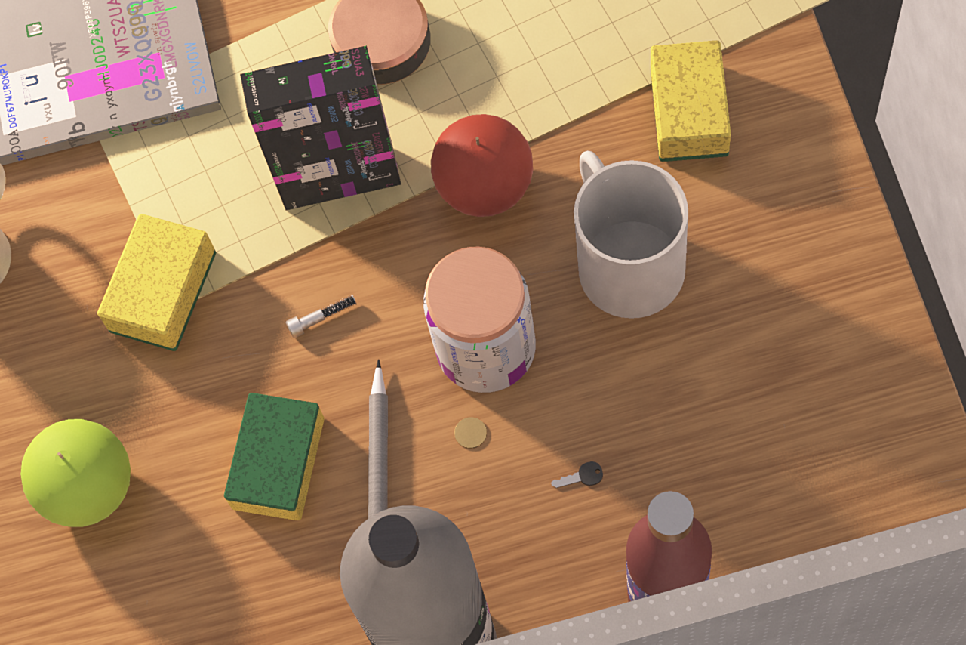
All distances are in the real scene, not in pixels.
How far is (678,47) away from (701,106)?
0.190 ft

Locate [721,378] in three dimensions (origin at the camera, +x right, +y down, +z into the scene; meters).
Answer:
(0.189, 0.045, 1.594)

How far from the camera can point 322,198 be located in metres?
1.67

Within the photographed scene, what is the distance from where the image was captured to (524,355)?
1.57 m

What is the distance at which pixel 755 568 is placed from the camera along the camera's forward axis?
105.9 centimetres

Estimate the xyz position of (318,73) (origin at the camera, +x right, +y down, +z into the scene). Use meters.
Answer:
(-0.125, -0.189, 1.520)

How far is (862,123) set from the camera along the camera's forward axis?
8.191 feet

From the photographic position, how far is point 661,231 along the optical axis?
1640mm

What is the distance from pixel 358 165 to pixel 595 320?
0.23m

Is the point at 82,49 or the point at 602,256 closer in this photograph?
the point at 602,256

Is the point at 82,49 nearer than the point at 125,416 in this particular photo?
No

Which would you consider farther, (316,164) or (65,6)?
(65,6)

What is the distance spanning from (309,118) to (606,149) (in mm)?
274

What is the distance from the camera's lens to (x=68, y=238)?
5.522 feet

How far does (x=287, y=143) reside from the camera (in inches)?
61.74

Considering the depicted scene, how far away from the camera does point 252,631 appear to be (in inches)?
60.89

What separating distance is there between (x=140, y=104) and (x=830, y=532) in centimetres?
67.8
